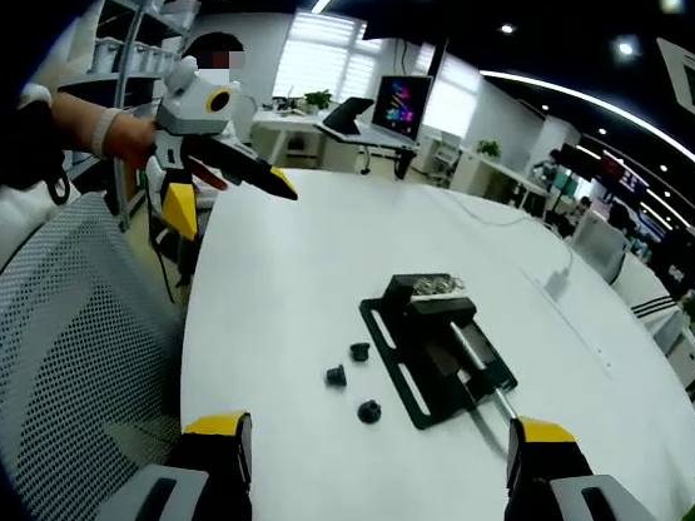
Depth-wise, of the surface at [294, 426] and the surface at [357, 124], the nearer is the surface at [294, 426].
Depth-wise, of the surface at [492, 277] and the surface at [299, 372], the nearer is the surface at [299, 372].
Depth-wise, of the surface at [526, 427] and the surface at [317, 492], the nearer is the surface at [526, 427].
The surface at [452, 282] lies at roughly 10.6 inches from the camera.
Straight-line distance, the surface at [452, 282] to the surface at [299, 372]: 7.1 inches.
distance from the surface at [526, 427] to the surface at [357, 124] is roughly 44.0 inches
The 3D distance between the surface at [294, 426] and the surface at [317, 492] comes to 2.1 inches.
